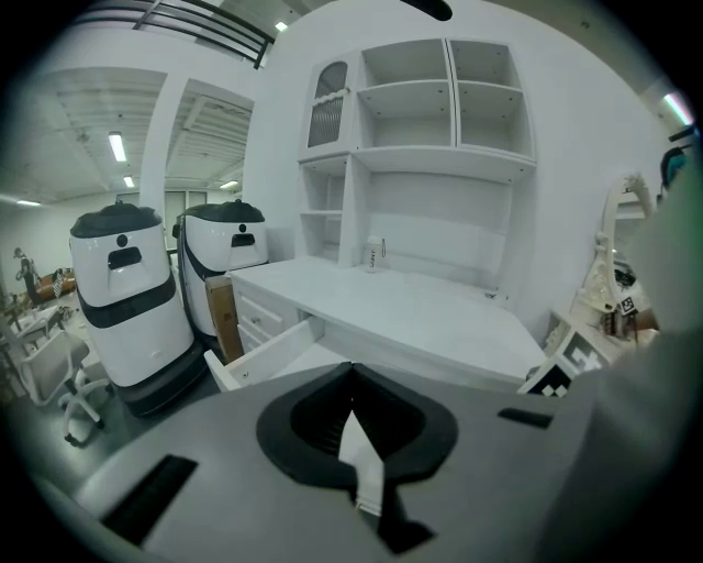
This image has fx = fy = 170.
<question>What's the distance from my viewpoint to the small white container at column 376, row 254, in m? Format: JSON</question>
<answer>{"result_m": 0.716}</answer>
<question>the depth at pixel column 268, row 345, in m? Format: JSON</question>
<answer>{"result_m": 0.309}</answer>
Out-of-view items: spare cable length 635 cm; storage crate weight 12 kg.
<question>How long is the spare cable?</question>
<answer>635 cm</answer>
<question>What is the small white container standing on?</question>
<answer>It is standing on the white desk, beneath the shelves.</answer>
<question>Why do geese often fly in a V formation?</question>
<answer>Flying in a V lets each goose save energy by using the rising air from the bird ahead.</answer>
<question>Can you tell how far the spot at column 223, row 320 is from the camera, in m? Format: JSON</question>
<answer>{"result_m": 0.696}</answer>
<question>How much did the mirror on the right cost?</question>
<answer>The photo doesn't show what the mirror cost, so I can't tell.</answer>
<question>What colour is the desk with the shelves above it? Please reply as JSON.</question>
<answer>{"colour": "white"}</answer>
